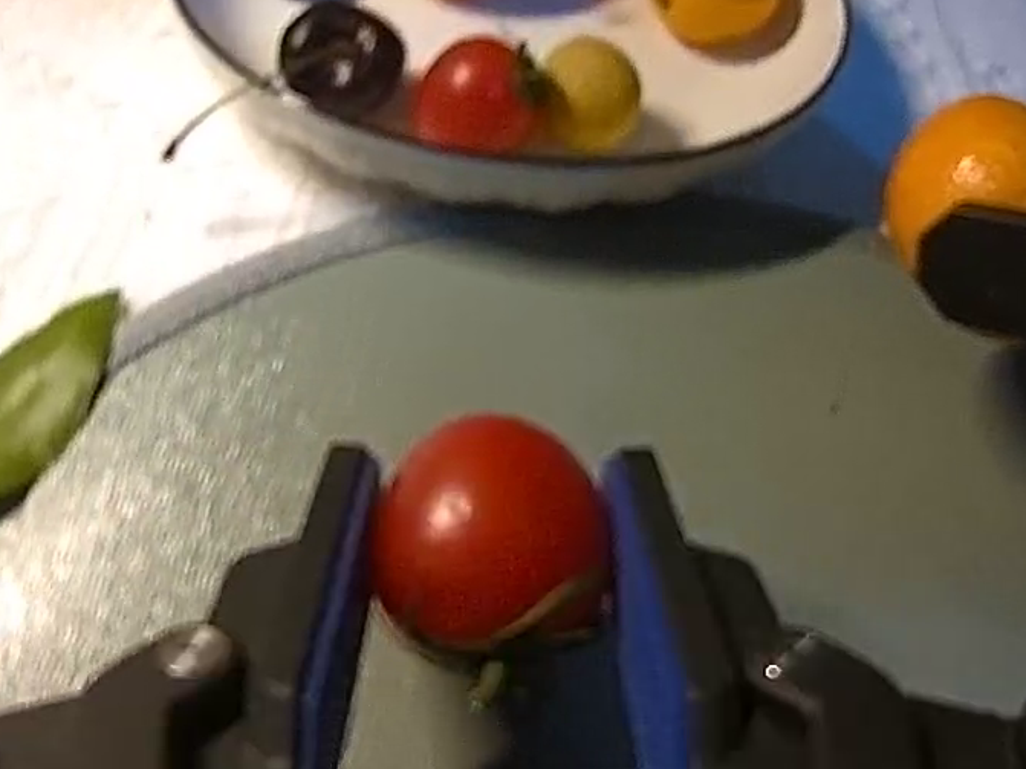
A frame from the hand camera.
**Question:** Using pixel coordinates with the origin at the top-left corner, does the red tomato at (487, 517) have a larger x value than the green leaf at (19, 407)?
**Answer:** yes

**Question:** If you cut the photo vertically between the red tomato at (487, 517) and the green leaf at (19, 407), would the green leaf at (19, 407) be on the right-hand piece?
**Answer:** no

**Question:** If the true camera distance of the green leaf at (19, 407) were mistakenly recorded as the distance of the red tomato at (487, 517), would the recorded value for the red tomato at (487, 517) be too low or too high?
**Answer:** too high

